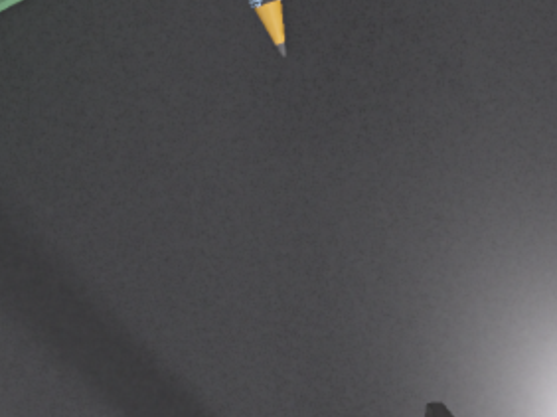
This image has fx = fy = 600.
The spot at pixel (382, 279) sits 13.7 inches from the camera.
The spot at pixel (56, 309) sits 15.1 inches from the camera.
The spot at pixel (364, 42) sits 11.6 inches from the camera.
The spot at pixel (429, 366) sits 14.4 inches from the camera.
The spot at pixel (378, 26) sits 11.4 inches from the camera.
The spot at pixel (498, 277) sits 13.3 inches from the camera.
